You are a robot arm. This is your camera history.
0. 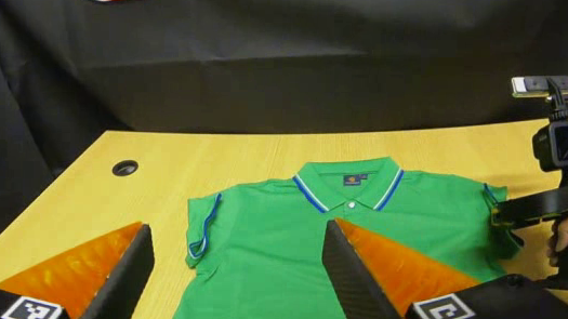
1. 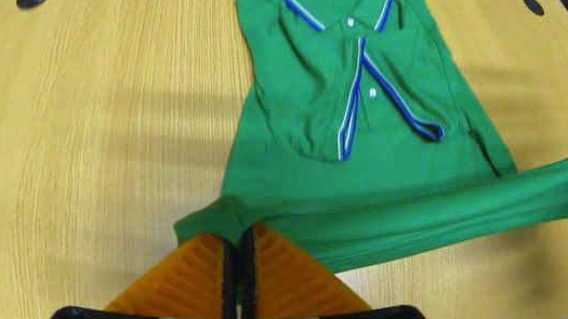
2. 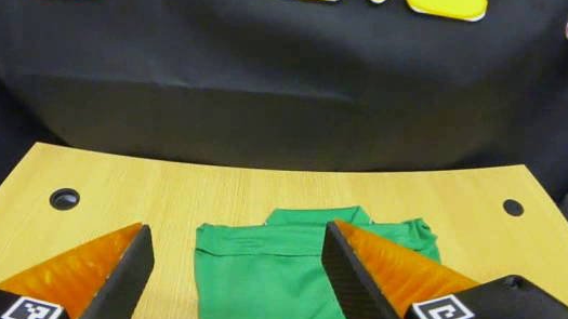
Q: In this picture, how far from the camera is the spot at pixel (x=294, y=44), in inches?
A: 18.1 in
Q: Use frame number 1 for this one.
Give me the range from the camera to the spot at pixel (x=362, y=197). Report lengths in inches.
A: 11.9 in
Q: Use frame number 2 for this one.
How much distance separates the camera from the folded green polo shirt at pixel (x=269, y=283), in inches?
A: 16.7 in
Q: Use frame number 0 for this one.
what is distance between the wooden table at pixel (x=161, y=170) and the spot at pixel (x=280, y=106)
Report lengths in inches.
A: 10.2 in
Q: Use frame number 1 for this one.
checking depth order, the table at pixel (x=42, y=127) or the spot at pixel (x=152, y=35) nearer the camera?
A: The table at pixel (x=42, y=127)
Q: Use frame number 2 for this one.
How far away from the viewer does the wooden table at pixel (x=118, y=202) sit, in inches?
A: 19.7 in
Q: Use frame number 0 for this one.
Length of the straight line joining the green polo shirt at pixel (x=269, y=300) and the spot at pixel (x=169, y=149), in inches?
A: 16.2 in
